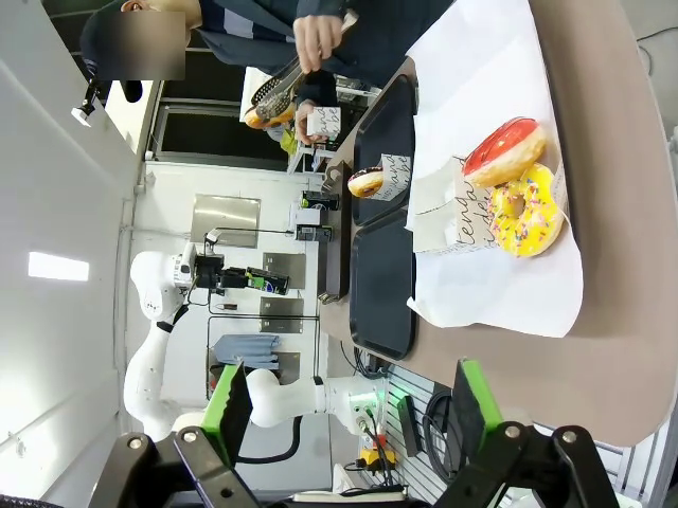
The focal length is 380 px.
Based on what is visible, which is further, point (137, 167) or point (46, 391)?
point (137, 167)

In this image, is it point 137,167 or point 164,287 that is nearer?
point 164,287

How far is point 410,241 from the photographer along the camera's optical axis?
654mm

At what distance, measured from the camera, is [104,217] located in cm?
308.1

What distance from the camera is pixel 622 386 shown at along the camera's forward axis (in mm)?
238

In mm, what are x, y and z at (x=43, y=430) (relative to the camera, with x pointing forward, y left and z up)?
(1943, 2098, -1198)

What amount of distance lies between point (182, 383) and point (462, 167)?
3850 millimetres

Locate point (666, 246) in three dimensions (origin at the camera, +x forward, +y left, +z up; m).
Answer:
(0.209, -0.242, 0.011)

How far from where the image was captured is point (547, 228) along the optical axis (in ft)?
0.985

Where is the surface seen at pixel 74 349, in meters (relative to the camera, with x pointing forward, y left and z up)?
(2.525, 2.141, -0.714)

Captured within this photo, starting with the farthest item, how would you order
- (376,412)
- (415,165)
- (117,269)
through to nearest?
1. (117,269)
2. (376,412)
3. (415,165)

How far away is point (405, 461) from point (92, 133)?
336.5cm

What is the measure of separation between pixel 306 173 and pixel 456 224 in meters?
3.882

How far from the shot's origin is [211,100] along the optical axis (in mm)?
3958

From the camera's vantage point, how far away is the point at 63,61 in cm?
207.6

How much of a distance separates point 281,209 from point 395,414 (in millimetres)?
3273

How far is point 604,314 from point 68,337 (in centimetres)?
327.2

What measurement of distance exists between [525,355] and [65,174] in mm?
3192

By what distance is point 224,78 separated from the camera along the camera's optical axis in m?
3.991

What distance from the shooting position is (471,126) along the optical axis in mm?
421

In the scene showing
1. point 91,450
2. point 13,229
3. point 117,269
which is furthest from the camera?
point 117,269

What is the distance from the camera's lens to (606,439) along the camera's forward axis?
24.2 centimetres

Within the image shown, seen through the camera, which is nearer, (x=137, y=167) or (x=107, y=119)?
(x=107, y=119)
